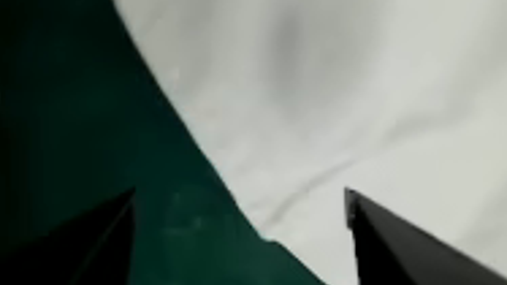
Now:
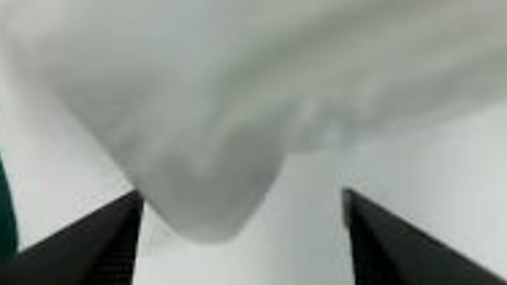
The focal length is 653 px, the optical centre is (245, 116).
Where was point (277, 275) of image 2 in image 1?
out of view
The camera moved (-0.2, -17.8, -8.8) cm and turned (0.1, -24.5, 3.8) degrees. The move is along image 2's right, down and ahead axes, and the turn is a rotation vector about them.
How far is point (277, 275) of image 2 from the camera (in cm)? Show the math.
Same point in image 1: out of view, so can't triangulate
Depth ≈ 27.0 cm
